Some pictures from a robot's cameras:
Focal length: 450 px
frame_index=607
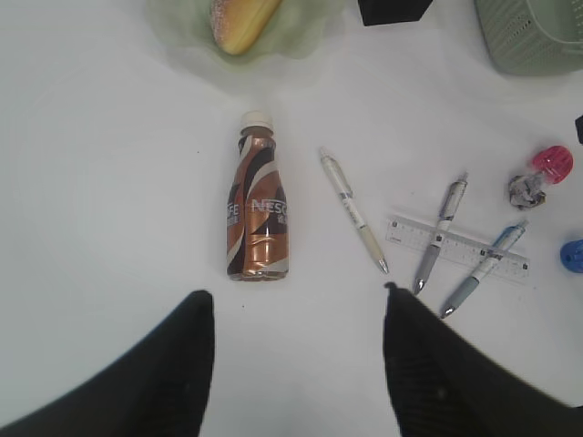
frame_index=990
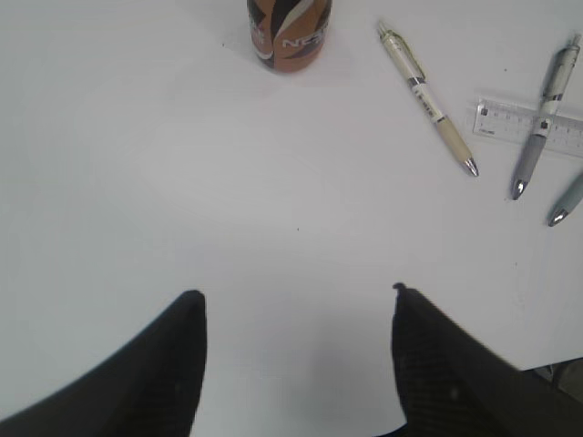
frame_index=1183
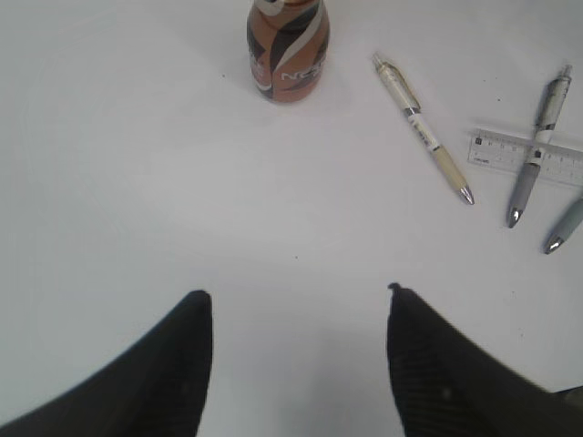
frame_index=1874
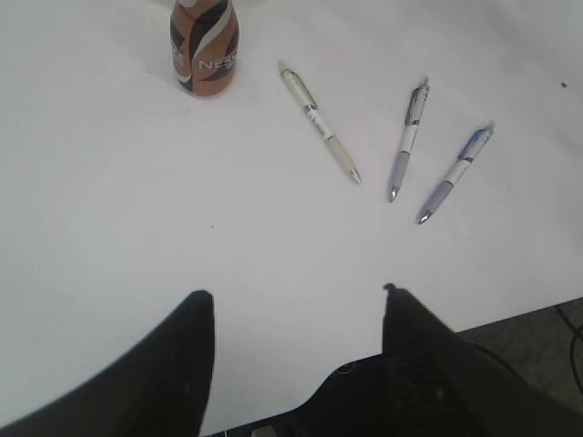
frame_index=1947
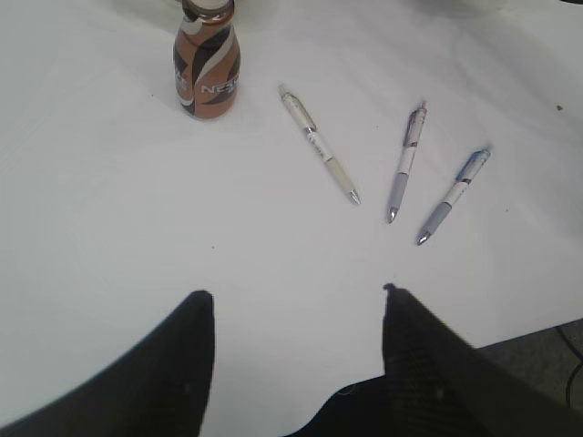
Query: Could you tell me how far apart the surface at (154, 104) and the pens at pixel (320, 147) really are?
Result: 7 in
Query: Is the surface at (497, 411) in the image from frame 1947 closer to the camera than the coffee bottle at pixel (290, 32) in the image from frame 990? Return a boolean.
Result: true
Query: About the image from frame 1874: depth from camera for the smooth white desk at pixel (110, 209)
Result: 16 in
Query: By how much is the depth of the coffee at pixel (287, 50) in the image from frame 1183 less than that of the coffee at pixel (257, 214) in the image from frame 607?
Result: 5 in
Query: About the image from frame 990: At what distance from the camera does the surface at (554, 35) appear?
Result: 15 in
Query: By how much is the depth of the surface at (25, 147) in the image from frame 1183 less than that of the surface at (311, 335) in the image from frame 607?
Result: 3 in
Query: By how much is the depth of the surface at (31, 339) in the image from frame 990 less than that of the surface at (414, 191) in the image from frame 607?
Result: 6 in
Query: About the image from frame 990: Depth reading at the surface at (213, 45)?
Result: 14 in
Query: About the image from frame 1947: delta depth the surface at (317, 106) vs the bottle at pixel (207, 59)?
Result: 5 in
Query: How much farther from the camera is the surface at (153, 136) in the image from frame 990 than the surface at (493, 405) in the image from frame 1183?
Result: 11 in
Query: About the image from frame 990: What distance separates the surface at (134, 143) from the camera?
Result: 14 in
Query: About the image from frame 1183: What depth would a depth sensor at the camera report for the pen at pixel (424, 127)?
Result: 15 in
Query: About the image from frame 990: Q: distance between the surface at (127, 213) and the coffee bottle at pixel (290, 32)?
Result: 7 in
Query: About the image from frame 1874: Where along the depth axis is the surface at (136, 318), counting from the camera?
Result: 15 in
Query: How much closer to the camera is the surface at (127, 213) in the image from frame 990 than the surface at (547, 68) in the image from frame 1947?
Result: 8 in
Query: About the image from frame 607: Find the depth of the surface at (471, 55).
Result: 21 in
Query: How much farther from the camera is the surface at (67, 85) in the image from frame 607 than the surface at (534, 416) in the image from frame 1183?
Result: 15 in
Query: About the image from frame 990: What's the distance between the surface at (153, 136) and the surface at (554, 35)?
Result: 14 in
